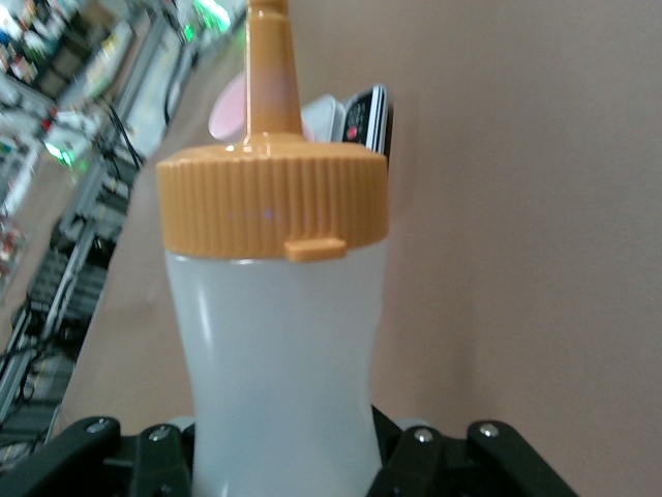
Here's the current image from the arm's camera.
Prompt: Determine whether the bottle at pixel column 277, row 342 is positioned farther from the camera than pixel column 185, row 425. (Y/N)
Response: N.

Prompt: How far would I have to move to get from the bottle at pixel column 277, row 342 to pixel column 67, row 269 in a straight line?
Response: ~152.1 centimetres.

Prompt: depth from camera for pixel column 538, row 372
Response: ~23.6 centimetres.

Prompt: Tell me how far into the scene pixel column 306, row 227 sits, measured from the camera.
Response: ~7.6 centimetres.

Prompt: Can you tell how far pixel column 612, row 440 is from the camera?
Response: ~20.2 centimetres.

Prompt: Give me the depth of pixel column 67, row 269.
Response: ~132.4 centimetres.

